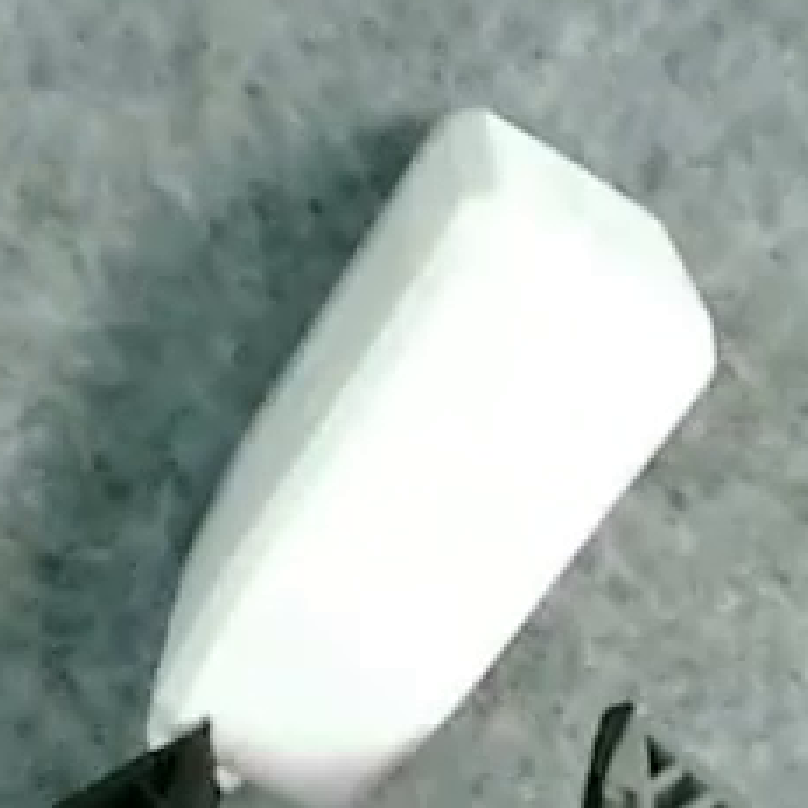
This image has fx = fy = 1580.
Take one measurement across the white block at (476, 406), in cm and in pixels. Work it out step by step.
Physical size ≈ 5.6 cm
Endpoints: (243, 782), (610, 191)
Apparent size = √((610 − 243)² + (782 − 191)²) = 696 px
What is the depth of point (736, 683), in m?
0.144
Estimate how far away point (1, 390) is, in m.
0.132
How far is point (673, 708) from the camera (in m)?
0.146
